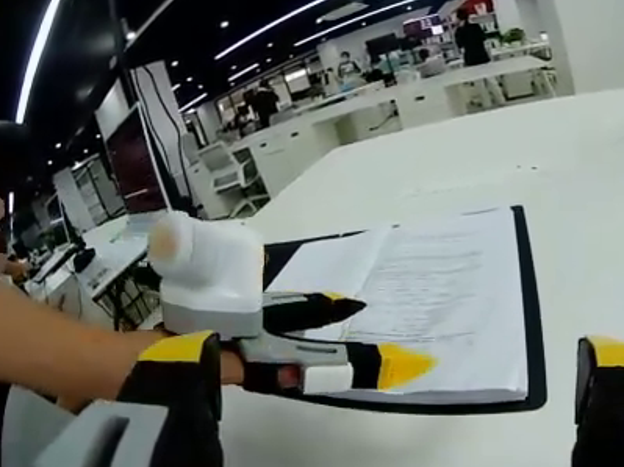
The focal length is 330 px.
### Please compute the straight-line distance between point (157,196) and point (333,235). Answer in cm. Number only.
38.3

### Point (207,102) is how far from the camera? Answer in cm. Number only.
588.8

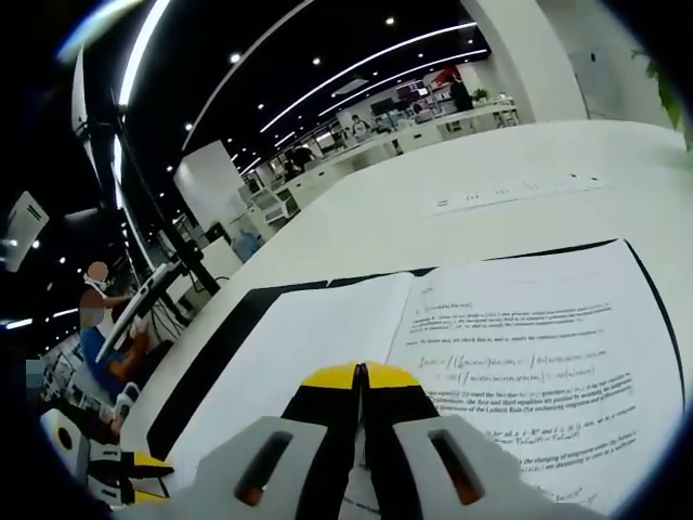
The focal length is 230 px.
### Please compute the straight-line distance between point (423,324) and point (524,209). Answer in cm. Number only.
18.7

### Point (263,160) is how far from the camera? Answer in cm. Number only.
519.6

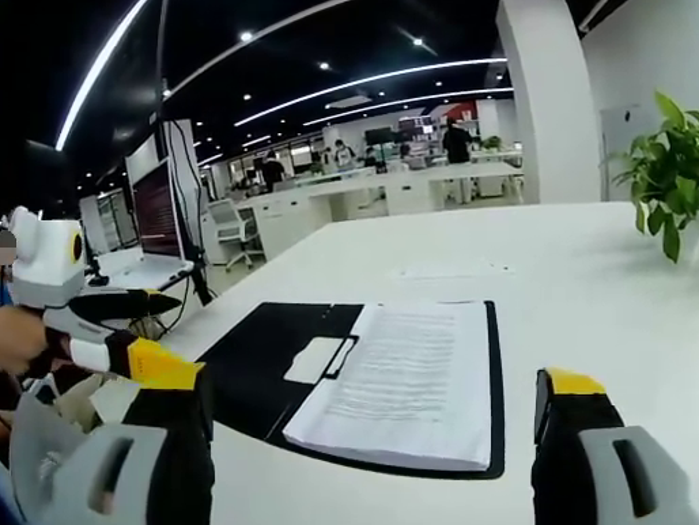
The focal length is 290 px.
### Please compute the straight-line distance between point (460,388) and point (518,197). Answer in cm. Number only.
464.1

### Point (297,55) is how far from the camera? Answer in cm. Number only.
345.4

